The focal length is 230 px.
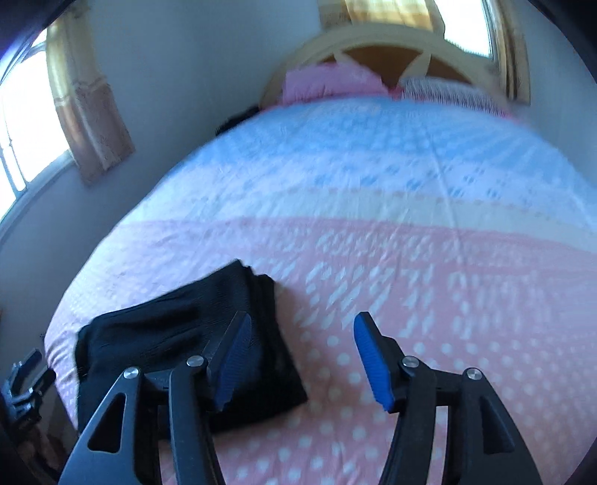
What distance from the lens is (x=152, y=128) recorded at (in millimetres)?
1125

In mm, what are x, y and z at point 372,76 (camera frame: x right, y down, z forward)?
(401, -997, 929)

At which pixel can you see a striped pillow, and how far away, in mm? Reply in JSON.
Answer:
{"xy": [448, 90], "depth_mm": 827}

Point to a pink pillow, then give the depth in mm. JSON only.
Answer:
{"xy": [328, 82], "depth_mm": 960}

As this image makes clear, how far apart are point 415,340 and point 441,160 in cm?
37.4

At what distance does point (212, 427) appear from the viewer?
13.6cm

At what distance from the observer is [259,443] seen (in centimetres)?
13.1

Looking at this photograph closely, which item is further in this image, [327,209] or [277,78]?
[277,78]

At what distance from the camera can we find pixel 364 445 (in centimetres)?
11.8

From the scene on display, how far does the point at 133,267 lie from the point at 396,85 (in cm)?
168.3

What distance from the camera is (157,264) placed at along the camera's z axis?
0.308m

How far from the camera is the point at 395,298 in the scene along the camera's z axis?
0.198 m

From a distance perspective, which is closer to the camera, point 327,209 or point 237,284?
point 237,284

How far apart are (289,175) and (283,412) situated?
372 mm

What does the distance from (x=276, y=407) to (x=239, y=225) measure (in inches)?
9.84

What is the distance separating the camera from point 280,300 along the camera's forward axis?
223mm

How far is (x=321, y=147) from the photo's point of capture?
0.483 m

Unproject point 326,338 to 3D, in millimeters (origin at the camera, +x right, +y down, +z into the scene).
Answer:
(22, 69, 187)

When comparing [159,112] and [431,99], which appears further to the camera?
[159,112]
